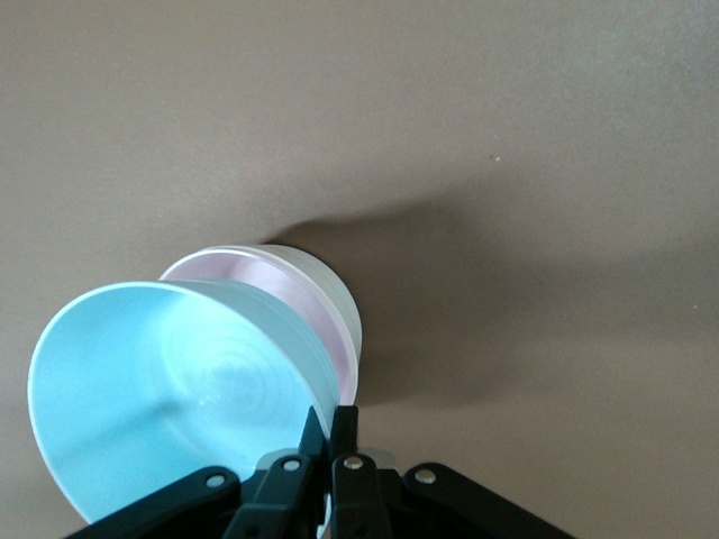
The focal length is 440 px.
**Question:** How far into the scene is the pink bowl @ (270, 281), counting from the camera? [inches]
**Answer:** 8.6 in

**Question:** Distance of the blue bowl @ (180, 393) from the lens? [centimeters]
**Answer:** 19.4 cm

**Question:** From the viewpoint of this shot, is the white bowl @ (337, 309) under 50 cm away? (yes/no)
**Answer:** yes

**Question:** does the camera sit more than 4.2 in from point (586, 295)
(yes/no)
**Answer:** yes

